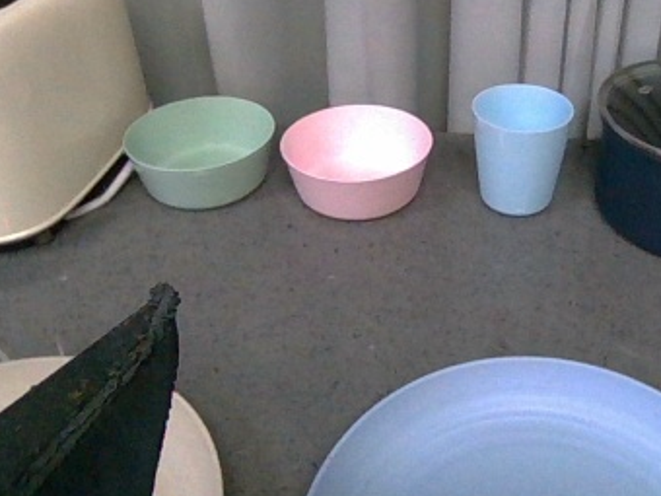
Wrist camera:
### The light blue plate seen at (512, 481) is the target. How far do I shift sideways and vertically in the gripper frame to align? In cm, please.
right 3.4 centimeters / down 27.0 centimeters

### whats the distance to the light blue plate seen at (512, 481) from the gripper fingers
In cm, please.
32.4 centimeters

